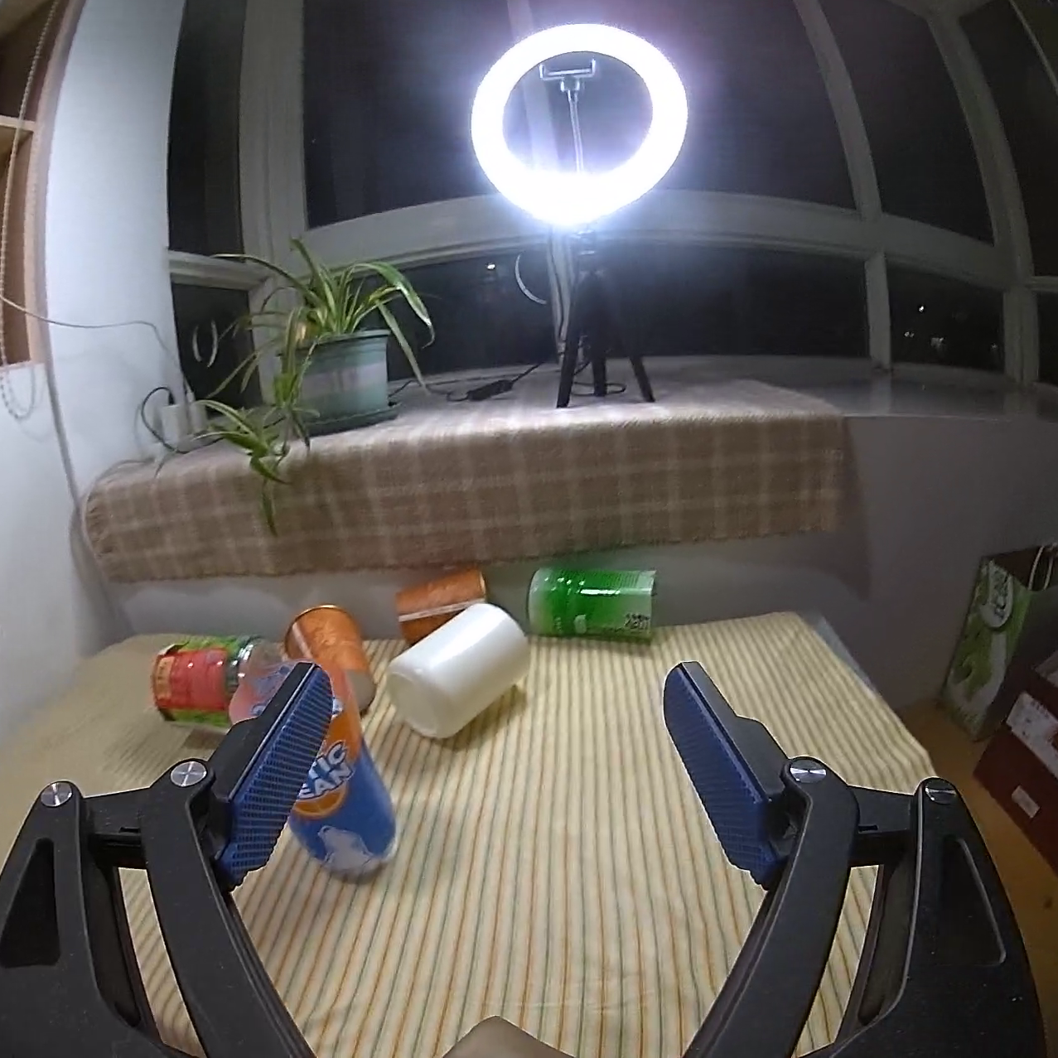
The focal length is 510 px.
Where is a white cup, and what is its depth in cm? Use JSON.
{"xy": [441, 682], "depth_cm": 32.7}
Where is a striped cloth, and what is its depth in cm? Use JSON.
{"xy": [505, 480], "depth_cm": 46.1}
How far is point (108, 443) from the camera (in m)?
0.57
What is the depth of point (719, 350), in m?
1.11
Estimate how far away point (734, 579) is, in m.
0.48
